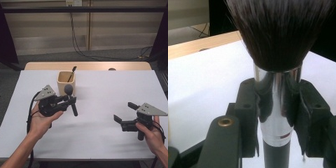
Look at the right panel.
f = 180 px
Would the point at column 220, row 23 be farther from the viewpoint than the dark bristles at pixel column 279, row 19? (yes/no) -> Yes.
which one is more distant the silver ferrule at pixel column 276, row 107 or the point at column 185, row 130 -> point at column 185, row 130
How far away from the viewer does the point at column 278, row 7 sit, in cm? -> 6.1
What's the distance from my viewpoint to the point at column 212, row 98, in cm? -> 32.4
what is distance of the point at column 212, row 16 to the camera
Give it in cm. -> 135.9
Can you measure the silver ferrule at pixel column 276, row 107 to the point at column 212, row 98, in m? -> 0.250
